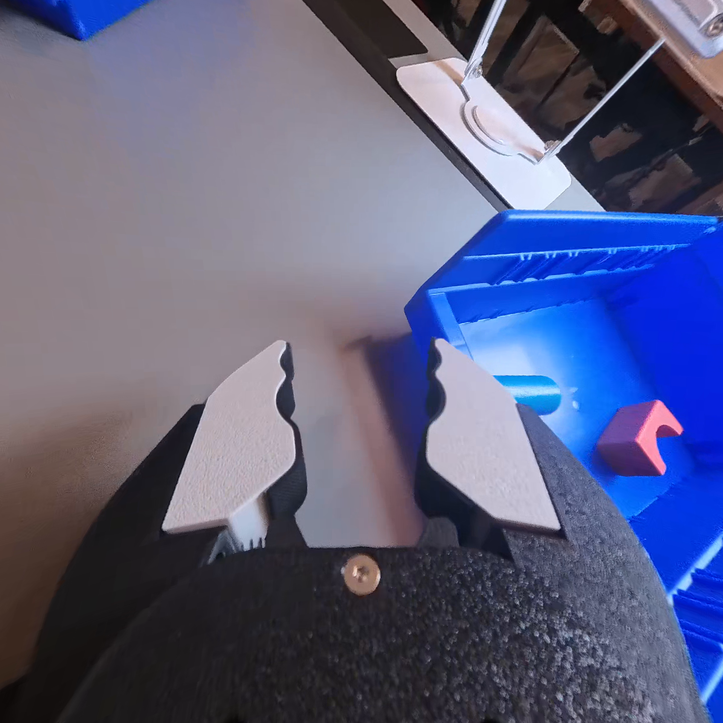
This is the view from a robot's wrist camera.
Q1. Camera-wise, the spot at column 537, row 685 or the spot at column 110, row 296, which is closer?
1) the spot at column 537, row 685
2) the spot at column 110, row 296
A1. 1

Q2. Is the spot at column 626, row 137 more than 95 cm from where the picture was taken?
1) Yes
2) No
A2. 1

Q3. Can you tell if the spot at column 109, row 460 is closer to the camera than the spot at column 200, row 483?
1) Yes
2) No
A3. 2

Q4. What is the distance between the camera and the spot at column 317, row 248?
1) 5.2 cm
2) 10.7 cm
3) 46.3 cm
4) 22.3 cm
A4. 4

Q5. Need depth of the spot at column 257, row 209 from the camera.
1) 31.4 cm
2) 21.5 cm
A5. 2

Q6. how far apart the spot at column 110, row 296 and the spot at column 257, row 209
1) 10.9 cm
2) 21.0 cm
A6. 1

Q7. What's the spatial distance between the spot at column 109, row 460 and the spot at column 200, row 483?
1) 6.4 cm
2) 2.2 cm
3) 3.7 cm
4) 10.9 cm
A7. 4

